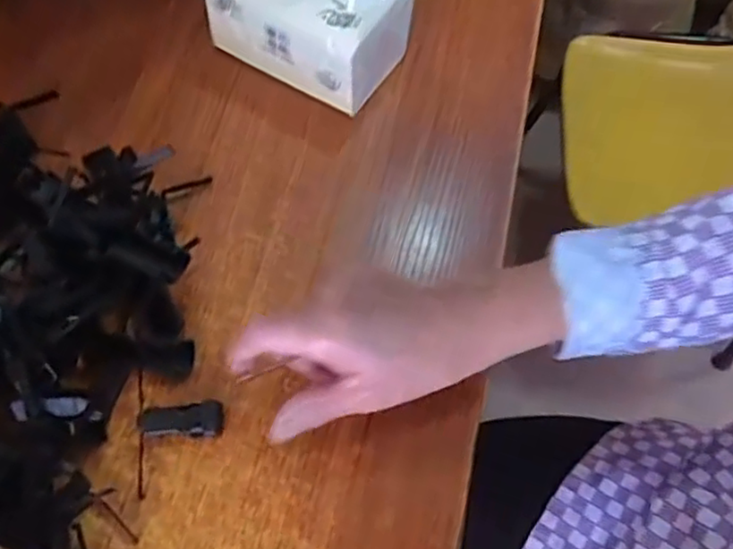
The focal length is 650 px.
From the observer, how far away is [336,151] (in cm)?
49.8

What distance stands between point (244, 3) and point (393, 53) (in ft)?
0.378

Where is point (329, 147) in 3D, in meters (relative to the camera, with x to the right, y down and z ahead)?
(-0.029, -0.097, 0.496)

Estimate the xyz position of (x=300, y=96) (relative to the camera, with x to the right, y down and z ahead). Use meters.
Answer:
(-0.053, -0.140, 0.507)

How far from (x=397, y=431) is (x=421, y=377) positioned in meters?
0.052

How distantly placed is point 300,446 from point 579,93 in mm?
820

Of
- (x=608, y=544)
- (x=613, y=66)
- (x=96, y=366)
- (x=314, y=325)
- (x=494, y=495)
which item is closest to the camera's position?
(x=314, y=325)

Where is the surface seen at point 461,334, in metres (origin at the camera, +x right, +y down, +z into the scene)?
(0.050, 0.033, 0.353)

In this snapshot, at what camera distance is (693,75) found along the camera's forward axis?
3.027ft

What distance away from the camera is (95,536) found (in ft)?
1.153

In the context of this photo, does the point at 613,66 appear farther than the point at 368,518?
Yes

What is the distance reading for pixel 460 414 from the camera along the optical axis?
15.69 inches

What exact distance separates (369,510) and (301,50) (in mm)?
317

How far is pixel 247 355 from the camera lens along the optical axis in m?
0.357

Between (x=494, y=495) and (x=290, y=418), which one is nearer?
(x=290, y=418)

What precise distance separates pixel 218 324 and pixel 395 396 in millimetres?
132

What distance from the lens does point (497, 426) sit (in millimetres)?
544

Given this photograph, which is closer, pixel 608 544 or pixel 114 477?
pixel 114 477

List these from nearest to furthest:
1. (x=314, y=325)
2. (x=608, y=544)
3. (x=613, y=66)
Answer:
(x=314, y=325), (x=608, y=544), (x=613, y=66)

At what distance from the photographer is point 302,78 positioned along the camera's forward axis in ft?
1.616

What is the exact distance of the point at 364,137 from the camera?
1.671ft

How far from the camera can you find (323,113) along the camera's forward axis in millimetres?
502

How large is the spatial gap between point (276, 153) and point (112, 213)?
0.441 ft
